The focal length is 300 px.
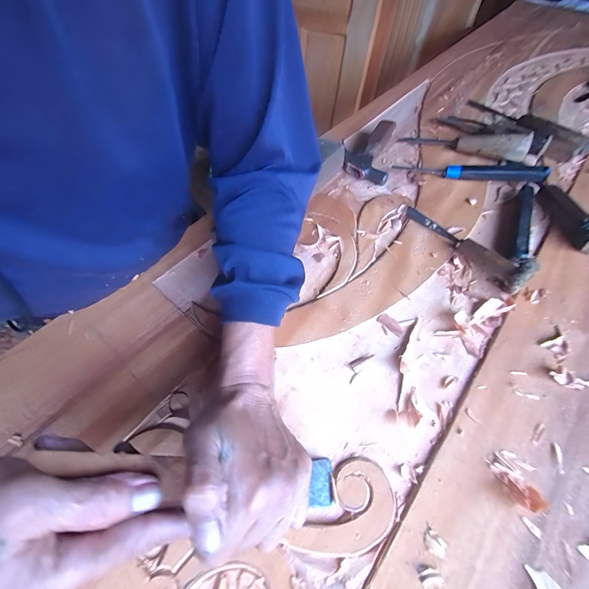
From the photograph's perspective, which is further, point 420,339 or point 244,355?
point 420,339

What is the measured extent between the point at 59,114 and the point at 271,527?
0.946 ft

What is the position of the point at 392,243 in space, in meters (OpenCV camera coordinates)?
(0.137, -0.071, 0.411)

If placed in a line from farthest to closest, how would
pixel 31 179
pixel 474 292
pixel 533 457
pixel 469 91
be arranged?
pixel 469 91 → pixel 474 292 → pixel 533 457 → pixel 31 179

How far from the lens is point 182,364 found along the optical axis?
0.318 meters

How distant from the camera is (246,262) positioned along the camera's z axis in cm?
27.9

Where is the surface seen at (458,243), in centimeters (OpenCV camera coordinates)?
(22.0, -6.9, 39.7)

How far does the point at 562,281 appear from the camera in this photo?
37.0 cm

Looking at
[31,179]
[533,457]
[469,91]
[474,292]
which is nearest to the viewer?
[31,179]

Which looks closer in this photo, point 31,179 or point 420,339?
point 31,179

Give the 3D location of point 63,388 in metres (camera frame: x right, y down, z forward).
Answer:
(-0.235, 0.096, 0.302)

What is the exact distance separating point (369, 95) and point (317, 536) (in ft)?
5.224

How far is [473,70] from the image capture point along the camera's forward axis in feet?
2.331

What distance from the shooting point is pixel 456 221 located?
435 millimetres

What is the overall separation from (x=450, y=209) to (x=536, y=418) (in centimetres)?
29.9

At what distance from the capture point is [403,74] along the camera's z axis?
50.90 inches

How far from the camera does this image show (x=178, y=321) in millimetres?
346

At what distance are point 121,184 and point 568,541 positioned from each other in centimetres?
44.5

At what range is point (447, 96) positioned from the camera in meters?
0.647

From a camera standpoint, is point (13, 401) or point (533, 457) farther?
point (13, 401)

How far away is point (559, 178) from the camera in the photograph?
49.7 centimetres

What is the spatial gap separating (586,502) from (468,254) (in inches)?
10.49

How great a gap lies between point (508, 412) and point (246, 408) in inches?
9.86
